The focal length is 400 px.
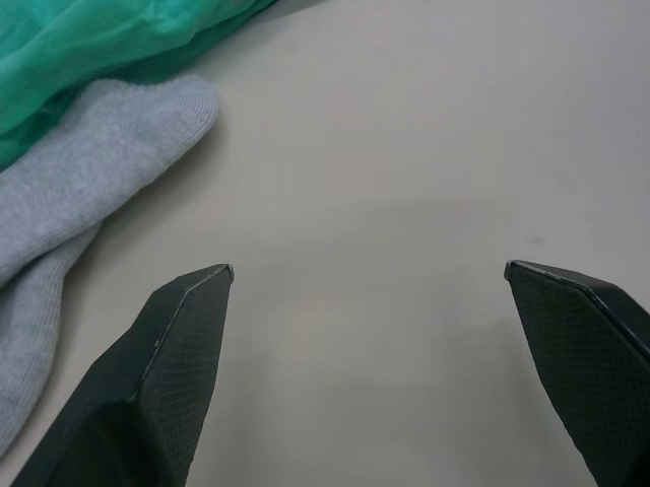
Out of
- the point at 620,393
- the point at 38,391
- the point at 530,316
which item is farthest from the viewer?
the point at 38,391

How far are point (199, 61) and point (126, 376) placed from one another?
211 millimetres

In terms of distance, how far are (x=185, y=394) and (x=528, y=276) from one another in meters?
0.076

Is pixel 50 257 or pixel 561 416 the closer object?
pixel 561 416

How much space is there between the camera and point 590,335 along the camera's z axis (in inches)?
2.72

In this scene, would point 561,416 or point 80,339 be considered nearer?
point 561,416

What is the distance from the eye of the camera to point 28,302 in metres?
0.143

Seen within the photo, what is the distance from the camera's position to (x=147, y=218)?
0.175m

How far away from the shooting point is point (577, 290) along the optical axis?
74 mm

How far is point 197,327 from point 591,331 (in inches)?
2.80

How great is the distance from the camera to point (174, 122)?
165mm

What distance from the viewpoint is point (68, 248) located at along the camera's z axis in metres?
0.153

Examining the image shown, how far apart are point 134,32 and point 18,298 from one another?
11.7 cm

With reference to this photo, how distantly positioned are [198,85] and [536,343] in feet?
0.551

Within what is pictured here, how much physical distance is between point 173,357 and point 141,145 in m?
0.123

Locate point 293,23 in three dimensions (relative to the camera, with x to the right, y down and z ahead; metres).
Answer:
(-0.018, -0.127, 0.228)

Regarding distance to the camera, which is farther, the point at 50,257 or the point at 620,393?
the point at 50,257

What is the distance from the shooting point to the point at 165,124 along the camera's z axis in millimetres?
165

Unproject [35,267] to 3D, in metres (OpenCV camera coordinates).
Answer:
(-0.108, 0.009, 0.147)

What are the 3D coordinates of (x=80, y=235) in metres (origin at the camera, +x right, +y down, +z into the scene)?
(-0.096, -0.003, 0.156)

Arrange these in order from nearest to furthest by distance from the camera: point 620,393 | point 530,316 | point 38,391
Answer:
point 620,393 → point 530,316 → point 38,391

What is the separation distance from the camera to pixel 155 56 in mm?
194

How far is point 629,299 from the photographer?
69 millimetres
